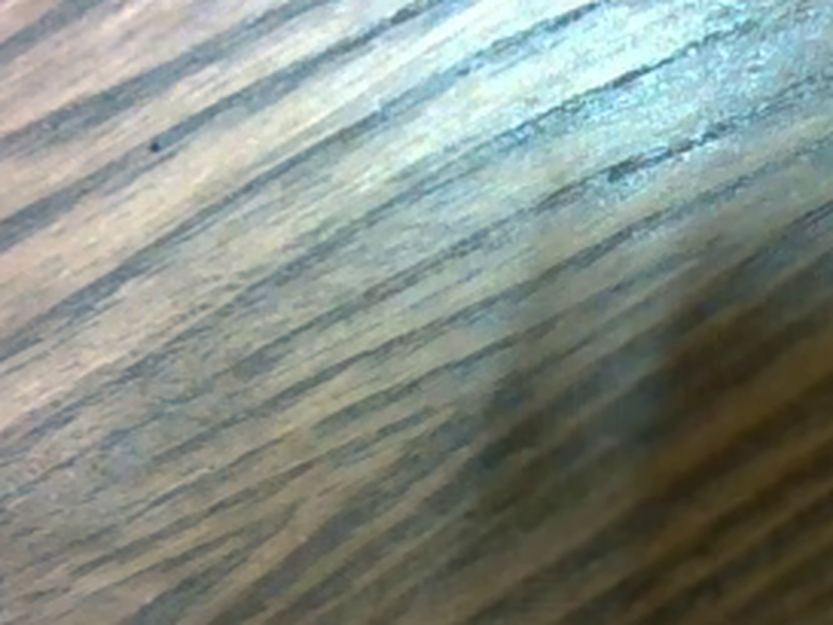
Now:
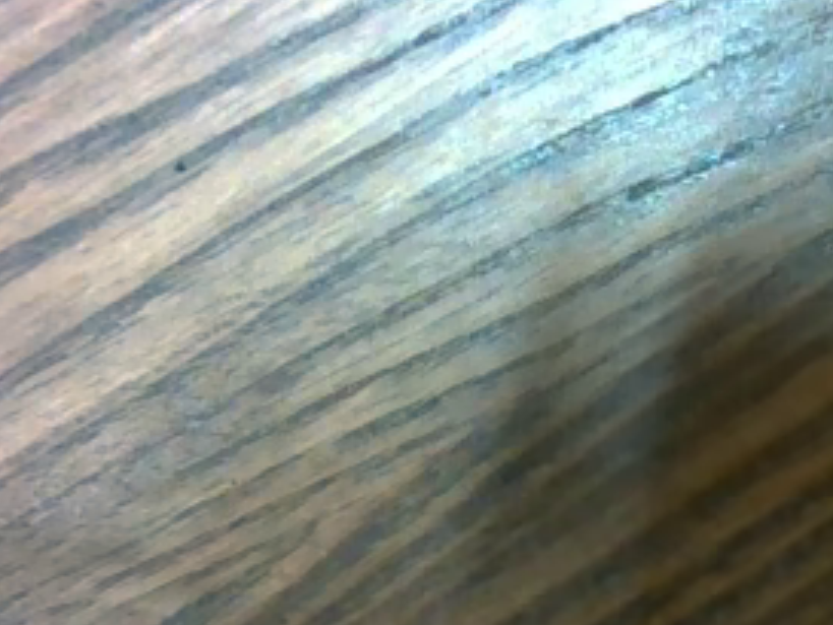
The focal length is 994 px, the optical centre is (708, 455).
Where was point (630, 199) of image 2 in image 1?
[610, 180]
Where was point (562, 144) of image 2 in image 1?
[543, 124]
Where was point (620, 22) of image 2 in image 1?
[600, 0]
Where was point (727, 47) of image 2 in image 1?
[708, 25]
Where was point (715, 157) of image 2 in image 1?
[697, 136]
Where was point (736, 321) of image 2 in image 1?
[719, 303]
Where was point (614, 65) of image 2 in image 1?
[595, 44]
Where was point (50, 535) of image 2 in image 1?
[25, 521]
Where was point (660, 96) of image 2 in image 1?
[641, 74]
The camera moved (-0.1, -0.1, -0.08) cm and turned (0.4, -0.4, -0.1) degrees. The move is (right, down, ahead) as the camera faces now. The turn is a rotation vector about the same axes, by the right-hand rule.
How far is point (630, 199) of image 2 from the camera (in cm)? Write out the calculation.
In image 1: (610, 180)
Lens distortion: small
With the camera's turn undone = (610, 180) rotated by (-0.4, 0.4, 0.1) degrees = (618, 187)
Shift in x = 618 - 630 = -12 px
Pixels from centre = 618 - 708 = -90 px
Depth = (focal length · move right - pixels from centre · move ahead) / shift = (994 · (-0.1) - (-90) · (-0.08)) / (-12) = (-99.4 - 7.2) / (-12) = -106.6 / (-12) = 8.9 cm
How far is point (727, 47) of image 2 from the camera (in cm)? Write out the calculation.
In image 1: (708, 25)
Lens distortion: small
With the camera's turn undone = (708, 25) rotated by (-0.4, 0.4, 0.1) degrees = (716, 33)
Shift in y = 33 - 47 = -14 px
Pixels from centre = 33 - 455 = -422 px
Depth = (focal length · move down - pixels from centre · move ahead) / shift = (994 · (-0.1) - (-422) · (-0.08)) / (-14) = (-99.4 - 33.76) / (-14) = -133.16 / (-14) = 9.5 cm
